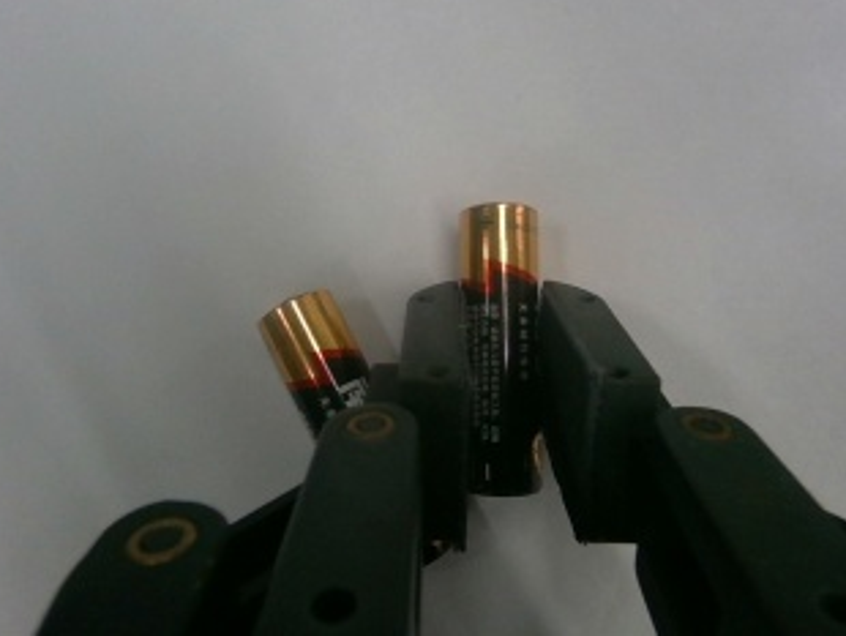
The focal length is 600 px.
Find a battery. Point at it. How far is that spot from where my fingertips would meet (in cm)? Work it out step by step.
Where the fingertips would meet: at (493, 342), depth ≈ 11.2 cm
Battery: at (304, 328), depth ≈ 10.1 cm
Ahead = object depth - fingertip depth = 10.1 - 11.2 = -1.1 cm
Right of the fingertips ≈ -3.3 cm
Down from the fingertips ≈ -0.3 cm
Total distance = √(ahead² + right² + down²) = √((-1.1)² + (-3.3)² + (-0.3)²) = 3.5 cm
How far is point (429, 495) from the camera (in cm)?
7.6
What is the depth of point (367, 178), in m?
0.12
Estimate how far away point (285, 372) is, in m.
0.10
